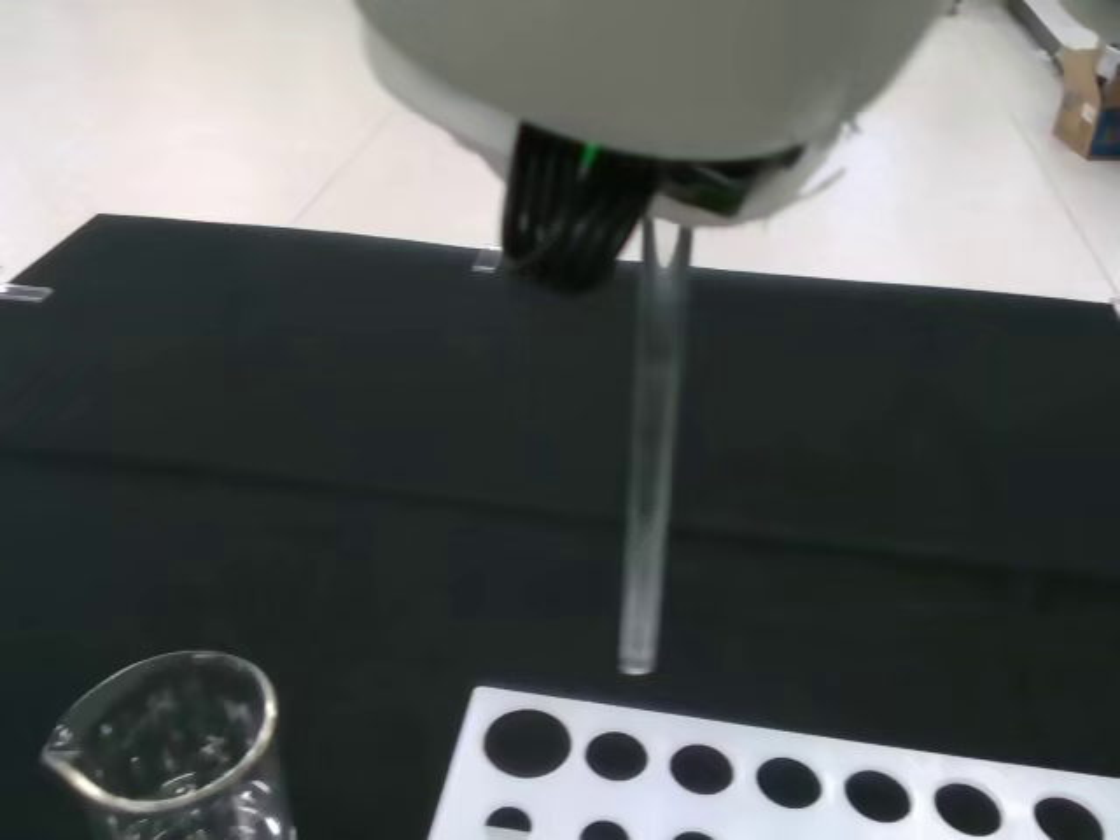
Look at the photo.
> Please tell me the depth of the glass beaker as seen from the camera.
About 39.0 centimeters.
